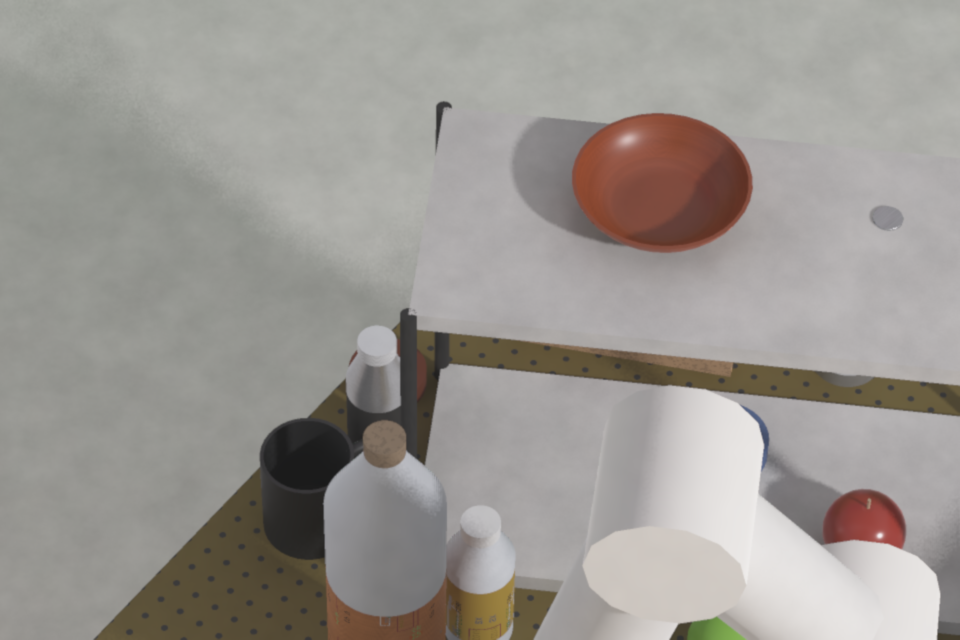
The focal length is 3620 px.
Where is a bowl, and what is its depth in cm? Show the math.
Position in the image: (662, 182)
Edges: (572, 183), (752, 183)
Apparent size = 752 - 572 = 180 px
True size: about 13.0 cm
Depth = focal length * true size / apparent size = 3620 * 13.0 / 180 = 261.4 cm
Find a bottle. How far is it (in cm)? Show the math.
Position in the image: (385, 544)
Edges: (325, 530), (446, 530)
Apparent size = 446 - 325 = 121 px
True size: about 8.6 cm
Depth = focal length * true size / apparent size = 3620 * 8.6 / 121 = 257.3 cm
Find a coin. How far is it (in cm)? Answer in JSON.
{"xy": [887, 218], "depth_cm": 263.7}
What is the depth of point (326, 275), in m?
3.849
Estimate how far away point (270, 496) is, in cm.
279.3
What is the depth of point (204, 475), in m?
3.680
